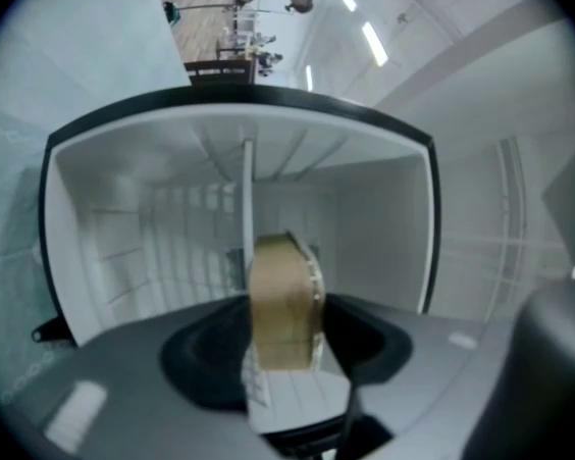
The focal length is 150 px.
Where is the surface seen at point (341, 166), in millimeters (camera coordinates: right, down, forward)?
(71, -83, 185)

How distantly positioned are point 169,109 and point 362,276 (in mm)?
315

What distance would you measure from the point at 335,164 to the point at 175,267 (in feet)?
1.06

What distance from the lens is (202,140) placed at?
0.346 ft

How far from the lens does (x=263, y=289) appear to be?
0.09 metres

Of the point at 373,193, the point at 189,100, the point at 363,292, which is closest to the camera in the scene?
the point at 189,100

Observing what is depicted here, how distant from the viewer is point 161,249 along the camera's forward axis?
241 millimetres

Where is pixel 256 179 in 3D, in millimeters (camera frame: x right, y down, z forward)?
(-51, -83, 238)

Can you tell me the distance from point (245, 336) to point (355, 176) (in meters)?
0.24

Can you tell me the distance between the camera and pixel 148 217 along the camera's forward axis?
0.726 ft

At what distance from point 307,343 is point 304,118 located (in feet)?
0.51

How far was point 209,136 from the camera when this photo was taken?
102 mm

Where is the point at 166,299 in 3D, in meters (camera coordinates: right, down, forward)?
(-0.242, 0.143, 0.250)

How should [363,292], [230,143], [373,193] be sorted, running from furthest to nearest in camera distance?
[363,292] → [373,193] → [230,143]

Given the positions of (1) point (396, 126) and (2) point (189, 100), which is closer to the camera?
(2) point (189, 100)

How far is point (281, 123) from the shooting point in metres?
0.10

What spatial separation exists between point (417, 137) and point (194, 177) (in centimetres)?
29.7

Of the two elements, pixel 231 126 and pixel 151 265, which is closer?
pixel 231 126

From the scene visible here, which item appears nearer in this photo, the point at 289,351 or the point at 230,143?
the point at 289,351

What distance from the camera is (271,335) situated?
0.09m

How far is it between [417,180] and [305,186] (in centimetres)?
19.2

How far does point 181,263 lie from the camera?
0.25 metres

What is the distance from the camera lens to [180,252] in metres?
0.25
